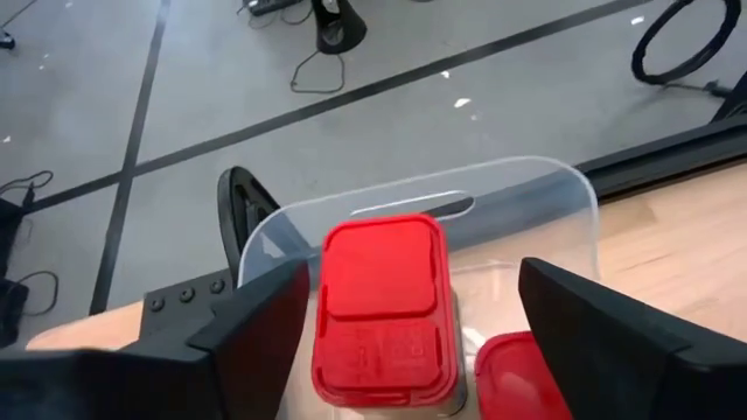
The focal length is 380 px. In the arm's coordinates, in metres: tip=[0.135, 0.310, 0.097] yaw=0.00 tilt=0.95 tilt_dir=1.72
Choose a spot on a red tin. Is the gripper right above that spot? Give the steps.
Red tin: pixel (384, 306)
Going straight down, the gripper lands at: (419, 301)
Gap right in the picture ~ -0.012 m
Gap up in the picture ~ -0.001 m
Picture right, in the arm's axes = (cos(yaw), sin(yaw)) = (cos(0.00), sin(0.00)) = (1.000, 0.000)
Picture up, in the arm's axes = (-sin(yaw), cos(yaw)) = (0.000, 1.000)
Move = gap right * picture right + gap up * picture up = -0.012 * (1.000, 0.000) + (-0.001) * (0.000, 1.000) = (-0.012, -0.001) m
New position = tip + move = (0.135, 0.310) + (-0.012, -0.001) = (0.123, 0.309) m
Distance to move = sqrt((-0.012)**2 + (-0.001)**2) = 0.012 m
Lined up (within 0.02 m)? 0.012 < 0.02, so yes
